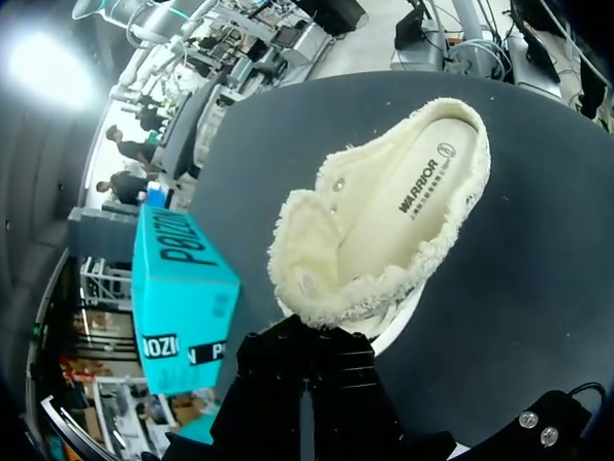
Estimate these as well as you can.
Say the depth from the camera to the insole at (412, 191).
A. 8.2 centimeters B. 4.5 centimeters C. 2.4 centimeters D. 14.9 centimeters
D.
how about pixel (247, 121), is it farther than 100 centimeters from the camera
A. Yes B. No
B.
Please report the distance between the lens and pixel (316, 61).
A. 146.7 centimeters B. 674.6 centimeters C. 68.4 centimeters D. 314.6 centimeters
A.
